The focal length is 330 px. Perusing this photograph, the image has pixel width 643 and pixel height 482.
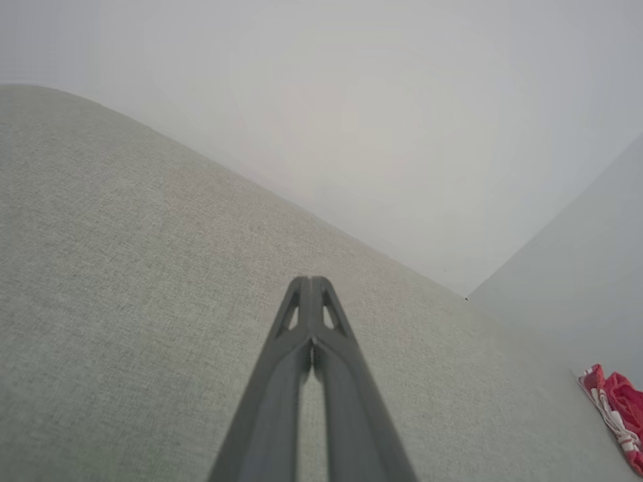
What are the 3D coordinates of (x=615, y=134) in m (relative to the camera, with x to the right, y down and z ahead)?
(0.524, -0.190, 0.569)

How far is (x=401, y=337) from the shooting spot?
31.1 cm

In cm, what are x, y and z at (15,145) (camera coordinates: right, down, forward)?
(-26.0, -8.1, 26.1)

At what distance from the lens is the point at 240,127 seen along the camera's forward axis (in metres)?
0.53

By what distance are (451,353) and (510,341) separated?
0.490 ft

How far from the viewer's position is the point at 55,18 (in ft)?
1.37

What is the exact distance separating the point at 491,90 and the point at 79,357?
0.62m

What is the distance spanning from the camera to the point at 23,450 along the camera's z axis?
137 millimetres

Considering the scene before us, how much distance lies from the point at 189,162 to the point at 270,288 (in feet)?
0.67

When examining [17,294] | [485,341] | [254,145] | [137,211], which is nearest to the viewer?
[17,294]

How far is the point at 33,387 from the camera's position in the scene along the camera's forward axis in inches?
6.03

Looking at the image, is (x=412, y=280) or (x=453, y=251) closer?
(x=412, y=280)

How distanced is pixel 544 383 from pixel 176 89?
63.6cm

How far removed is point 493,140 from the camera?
1.876 ft

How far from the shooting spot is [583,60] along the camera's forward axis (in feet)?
1.62

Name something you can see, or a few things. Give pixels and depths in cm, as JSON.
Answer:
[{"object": "garment", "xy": [636, 432], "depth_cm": 40.8}]

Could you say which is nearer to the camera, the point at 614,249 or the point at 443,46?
the point at 443,46

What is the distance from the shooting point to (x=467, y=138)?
56.8cm
